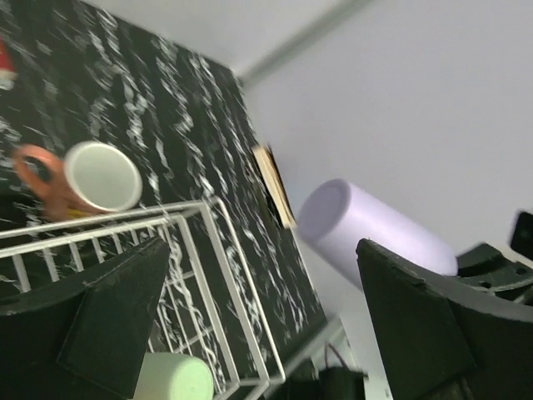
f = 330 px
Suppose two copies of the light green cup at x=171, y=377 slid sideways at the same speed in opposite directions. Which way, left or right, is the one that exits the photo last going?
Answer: right
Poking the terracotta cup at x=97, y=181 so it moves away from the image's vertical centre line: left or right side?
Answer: right
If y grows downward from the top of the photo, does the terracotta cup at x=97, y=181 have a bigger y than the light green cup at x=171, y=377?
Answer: no
